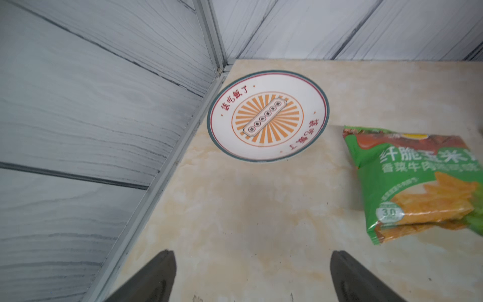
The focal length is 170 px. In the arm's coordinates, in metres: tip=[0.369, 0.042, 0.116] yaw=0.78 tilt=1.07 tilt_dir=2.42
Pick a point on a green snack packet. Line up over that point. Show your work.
Green snack packet: at (420, 173)
Spot straight below the gripper: (261, 269)
Error right in the image ≈ 0.160 m
Error up in the image ≈ 0.068 m
Image right, in the arm's axes = (cos(yaw), sin(yaw)) = (cos(0.78), sin(0.78)) = (0.711, 0.703)
Image up, in the arm's axes = (-sin(yaw), cos(yaw)) = (-0.703, 0.711)
Move = error right × image right + error up × image up = 0.160 × (0.711, 0.703) + 0.068 × (-0.703, 0.711) = (0.066, 0.161) m
New position = tip + move = (0.369, 0.042) + (0.066, 0.161) = (0.435, 0.203) m
Length of the move = √(0.066² + 0.161²) = 0.174 m
Lined up before moving (within 0.02 m)? 0.174 ≥ 0.02, so no
